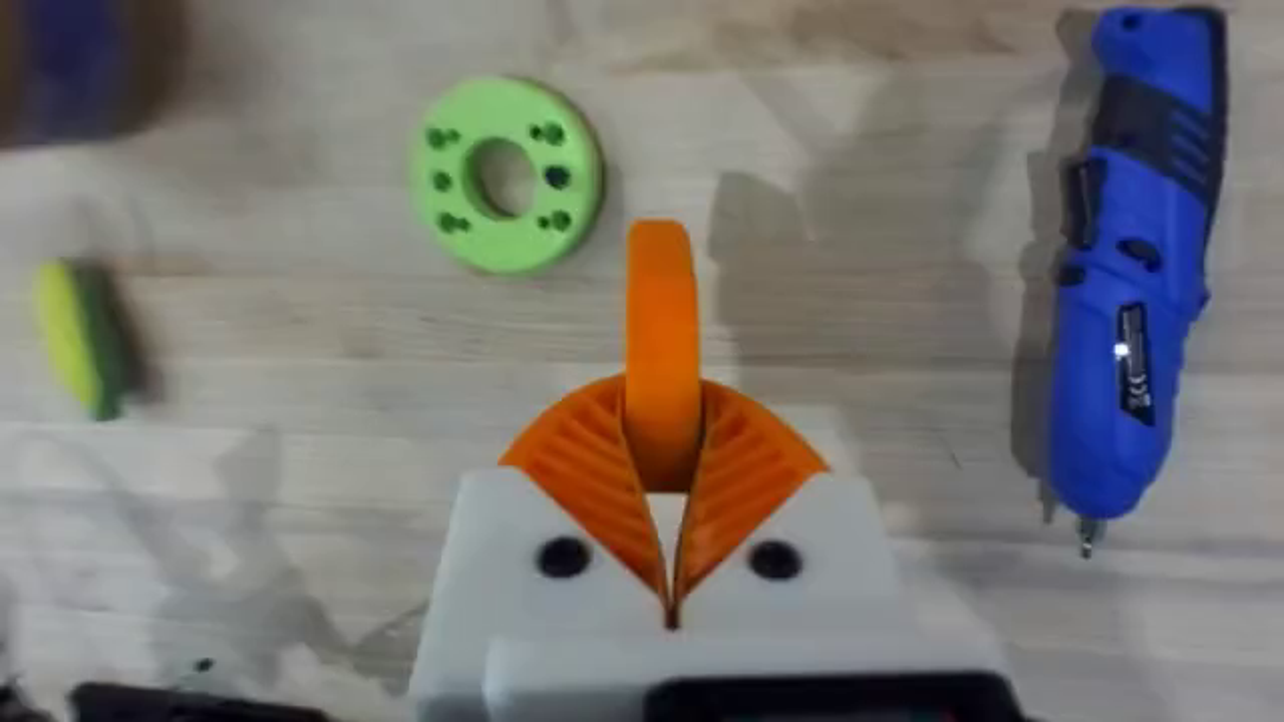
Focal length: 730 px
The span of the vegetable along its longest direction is 9.2 centimeters.
